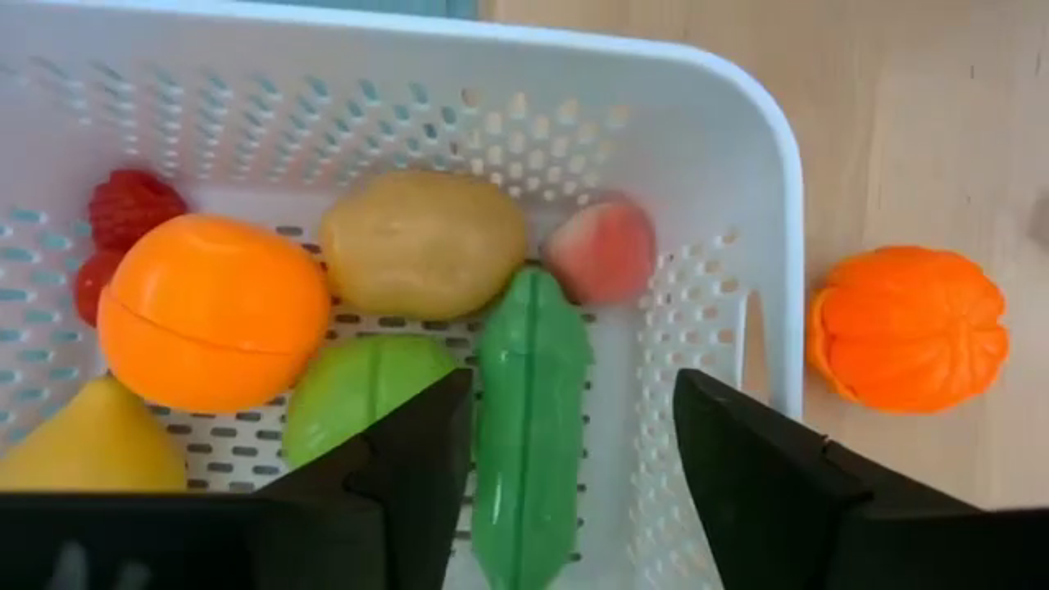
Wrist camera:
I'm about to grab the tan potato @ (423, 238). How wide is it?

~40 mm

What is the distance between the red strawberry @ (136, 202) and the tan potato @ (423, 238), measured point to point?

~91 mm

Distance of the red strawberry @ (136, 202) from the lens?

~155 mm

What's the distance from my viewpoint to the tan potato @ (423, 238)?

~139 mm

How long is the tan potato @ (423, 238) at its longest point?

~56 mm

